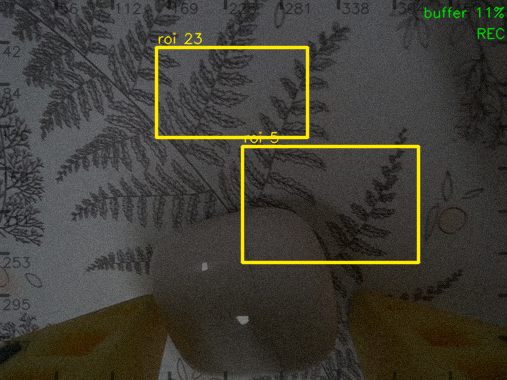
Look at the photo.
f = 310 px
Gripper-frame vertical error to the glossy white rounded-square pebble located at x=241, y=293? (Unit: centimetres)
1.9 up
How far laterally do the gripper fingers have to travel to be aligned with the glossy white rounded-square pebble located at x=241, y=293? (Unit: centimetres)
0.5 to the left
